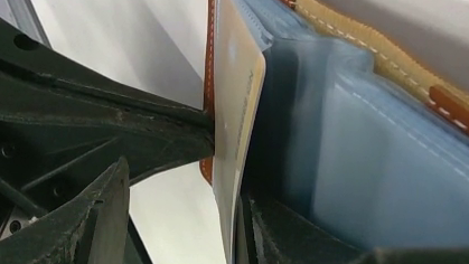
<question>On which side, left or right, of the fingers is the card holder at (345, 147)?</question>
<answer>right</answer>
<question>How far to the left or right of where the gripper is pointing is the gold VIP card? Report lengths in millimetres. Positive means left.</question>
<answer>-17</answer>
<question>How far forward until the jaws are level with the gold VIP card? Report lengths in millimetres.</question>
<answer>5</answer>
